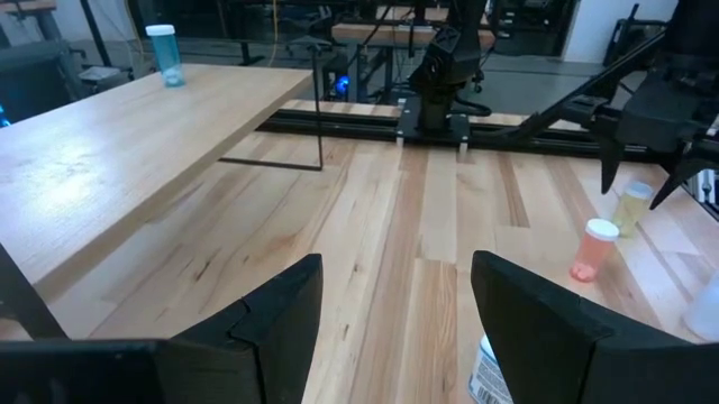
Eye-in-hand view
How far across, left or right, is the orange bottle at (594, 249) from the jaws? Reply in plain English. Answer: I'd say 0.208 meters to the right.
How far is the orange bottle at (594, 249) beyond where the jaws currently end, along the gripper axis? Reply in plain English. Answer: Looks like 0.210 meters.
